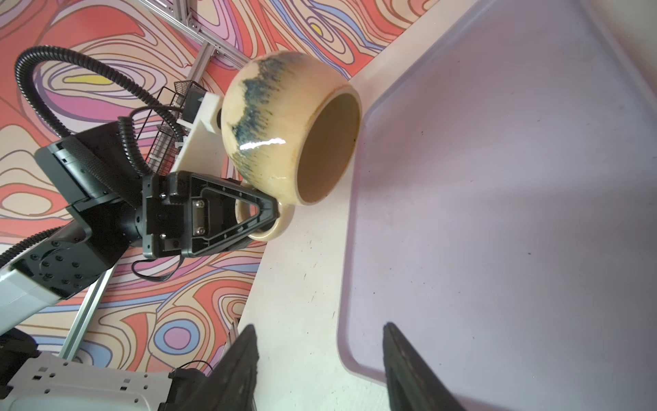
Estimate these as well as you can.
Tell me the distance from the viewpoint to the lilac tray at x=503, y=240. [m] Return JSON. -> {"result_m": 0.171}
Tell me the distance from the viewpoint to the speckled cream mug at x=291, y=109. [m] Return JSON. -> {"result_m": 0.135}
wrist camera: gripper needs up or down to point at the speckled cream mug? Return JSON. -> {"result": "up"}
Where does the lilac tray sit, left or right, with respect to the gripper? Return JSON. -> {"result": "right"}
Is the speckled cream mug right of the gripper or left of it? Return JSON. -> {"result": "left"}
